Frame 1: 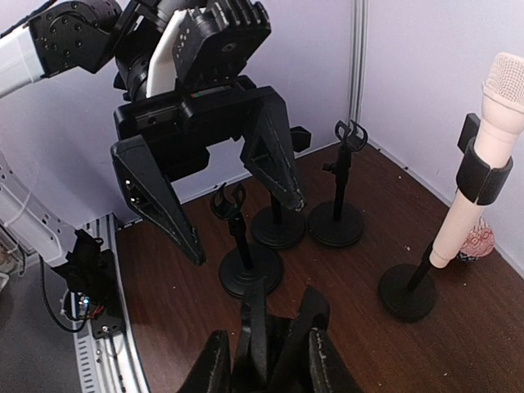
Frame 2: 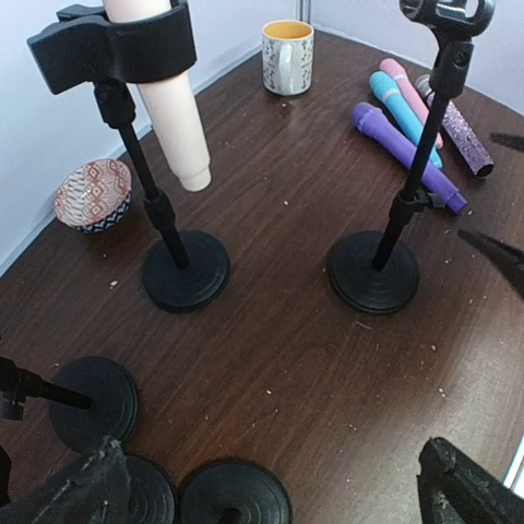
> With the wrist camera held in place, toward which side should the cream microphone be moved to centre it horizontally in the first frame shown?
left
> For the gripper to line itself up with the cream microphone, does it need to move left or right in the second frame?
left
